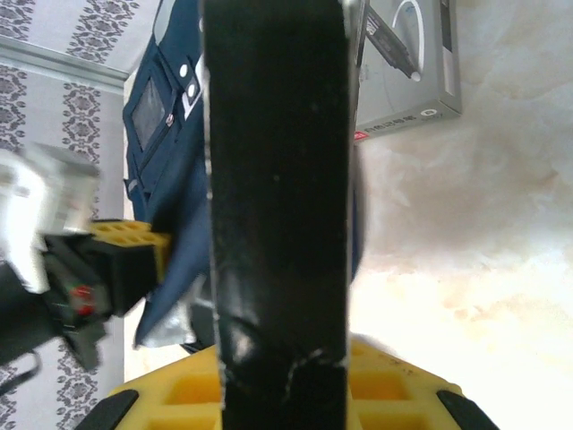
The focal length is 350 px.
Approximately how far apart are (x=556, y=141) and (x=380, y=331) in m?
0.16

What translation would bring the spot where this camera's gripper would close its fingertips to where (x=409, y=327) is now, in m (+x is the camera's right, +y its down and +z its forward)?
(0.085, 0.040, 0.151)

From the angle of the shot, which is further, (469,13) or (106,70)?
(106,70)

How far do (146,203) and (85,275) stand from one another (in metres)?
0.28

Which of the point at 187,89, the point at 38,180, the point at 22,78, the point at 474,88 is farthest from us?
the point at 22,78

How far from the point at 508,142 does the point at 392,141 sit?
0.254 feet

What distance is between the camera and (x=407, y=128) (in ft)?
0.82

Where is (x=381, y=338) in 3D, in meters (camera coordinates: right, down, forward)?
(0.071, 0.089, 0.261)

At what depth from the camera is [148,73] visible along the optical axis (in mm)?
473

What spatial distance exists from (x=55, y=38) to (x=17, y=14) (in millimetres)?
67

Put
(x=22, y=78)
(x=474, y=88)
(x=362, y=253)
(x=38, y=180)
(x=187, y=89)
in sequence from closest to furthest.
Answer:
(x=38, y=180) → (x=474, y=88) → (x=362, y=253) → (x=187, y=89) → (x=22, y=78)

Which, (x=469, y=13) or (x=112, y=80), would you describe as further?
(x=112, y=80)

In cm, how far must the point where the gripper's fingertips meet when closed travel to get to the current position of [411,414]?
4.1

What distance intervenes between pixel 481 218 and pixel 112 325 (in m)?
0.74

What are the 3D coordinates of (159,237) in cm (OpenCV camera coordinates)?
(-9.5, 1.4, 26.3)

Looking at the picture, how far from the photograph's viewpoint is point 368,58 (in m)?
0.23

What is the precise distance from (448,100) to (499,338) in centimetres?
14.2

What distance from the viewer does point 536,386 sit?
0.19m

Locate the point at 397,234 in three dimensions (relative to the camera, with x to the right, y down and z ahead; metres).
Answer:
(0.080, 0.011, 0.254)

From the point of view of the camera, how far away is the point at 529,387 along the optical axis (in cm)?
19.0

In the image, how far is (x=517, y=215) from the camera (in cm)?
19.7

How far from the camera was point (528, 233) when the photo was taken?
193 millimetres

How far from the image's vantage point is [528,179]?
0.635 feet

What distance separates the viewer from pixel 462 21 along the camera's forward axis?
22.3 cm

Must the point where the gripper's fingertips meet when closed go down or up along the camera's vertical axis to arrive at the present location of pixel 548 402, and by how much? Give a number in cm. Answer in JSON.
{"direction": "down", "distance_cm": 6.2}

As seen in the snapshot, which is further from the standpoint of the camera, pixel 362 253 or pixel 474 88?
pixel 362 253

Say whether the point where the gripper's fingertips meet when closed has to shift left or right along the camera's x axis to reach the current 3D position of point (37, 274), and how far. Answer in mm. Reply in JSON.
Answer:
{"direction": "left", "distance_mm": 145}
